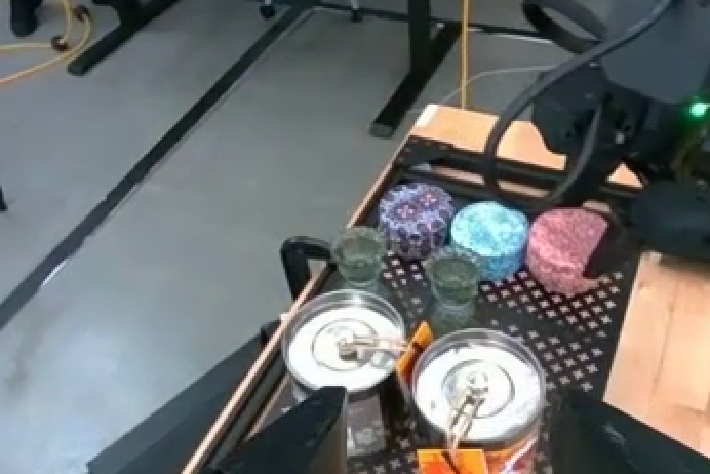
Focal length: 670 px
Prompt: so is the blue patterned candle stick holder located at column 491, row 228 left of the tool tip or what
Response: nope

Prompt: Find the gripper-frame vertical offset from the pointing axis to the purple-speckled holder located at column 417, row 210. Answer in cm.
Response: 6.2cm down

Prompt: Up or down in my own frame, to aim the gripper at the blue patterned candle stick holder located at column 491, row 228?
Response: down

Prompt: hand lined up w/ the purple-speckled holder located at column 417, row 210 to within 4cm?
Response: nope

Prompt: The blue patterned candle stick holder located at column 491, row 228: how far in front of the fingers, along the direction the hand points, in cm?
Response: 41.8cm

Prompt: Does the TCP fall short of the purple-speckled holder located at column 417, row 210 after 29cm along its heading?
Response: yep

